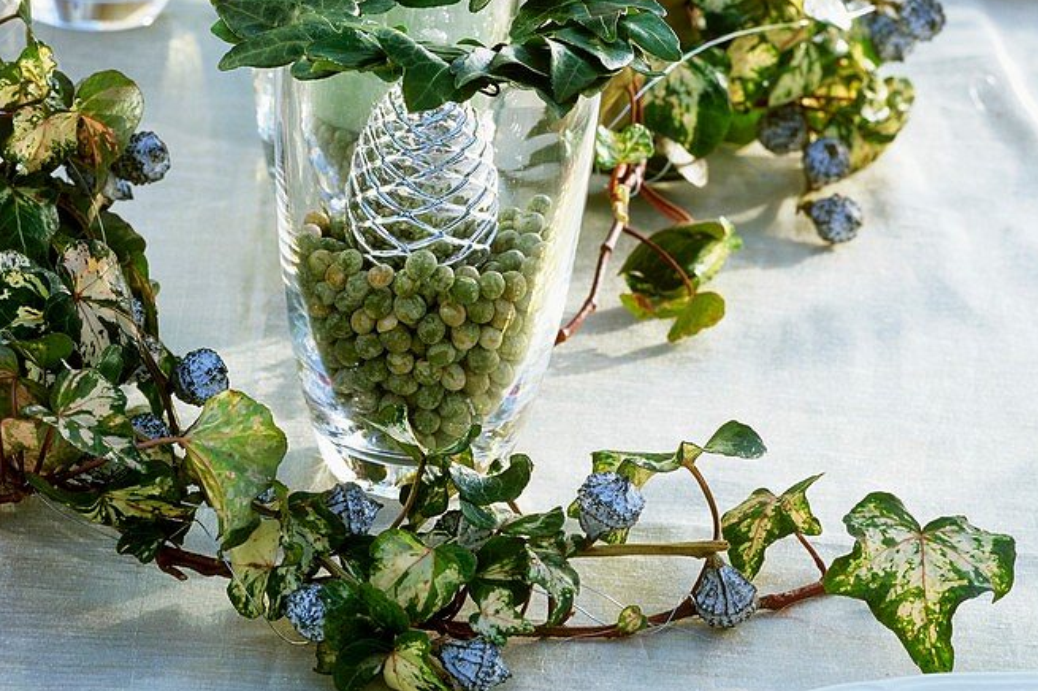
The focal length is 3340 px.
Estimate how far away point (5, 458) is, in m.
0.852
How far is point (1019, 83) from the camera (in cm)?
116.3
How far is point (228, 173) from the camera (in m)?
1.071
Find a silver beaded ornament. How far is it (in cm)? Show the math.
Location: (422, 184)
Edges: (417, 252), (428, 111)
Apparent size = sqrt((428 - 417)^2 + (252 - 111)^2) = 141 px
True size ≈ 3.6 cm
Distance from the camera = focal length * true size / apparent size = 3340 * 3.6 / 141 = 85.3 cm
